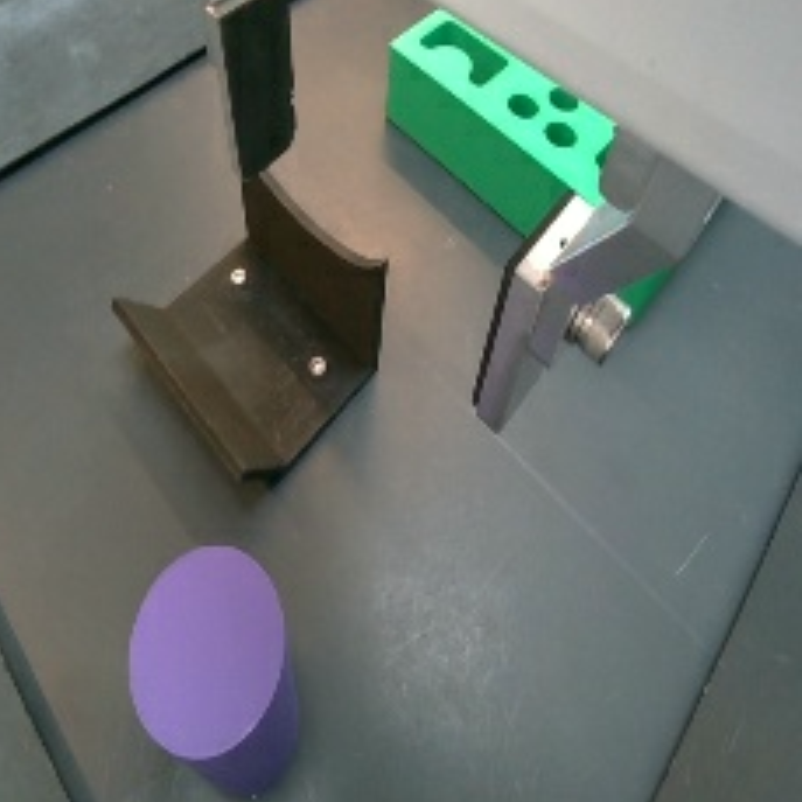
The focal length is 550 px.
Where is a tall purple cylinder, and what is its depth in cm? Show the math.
Location: (211, 684)
Edges: (131, 670), (288, 670)
Apparent size = 288 − 131 = 157 px
Real size ≈ 5.0 cm
Distance = focal length × real size ÷ apparent size = 550 × 5.0 ÷ 157 = 17.5 cm
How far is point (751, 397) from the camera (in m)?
0.339
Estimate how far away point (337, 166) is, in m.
0.428
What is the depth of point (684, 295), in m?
0.375
